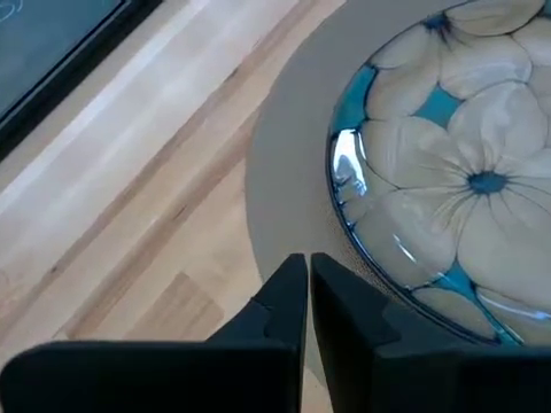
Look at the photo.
<question>How far back from the lens is the spot at pixel (54,164)?</question>
<answer>Around 0.317 m</answer>
<question>Which is nearest the camera out of the spot at pixel (249,216) and the spot at pixel (484,221)?</question>
<answer>The spot at pixel (484,221)</answer>
<question>Depth reading at the spot at pixel (374,87)?</question>
<answer>Around 0.244 m</answer>
<question>From this vantage point, how far off is the spot at pixel (268,130)?</question>
<answer>Around 0.271 m</answer>
<question>Work out how far the spot at pixel (64,319) is from the camera's viewpoint.</question>
<answer>Around 0.247 m</answer>
<question>What's the camera's distance to the spot at pixel (473,117)?</question>
<answer>Around 0.230 m</answer>
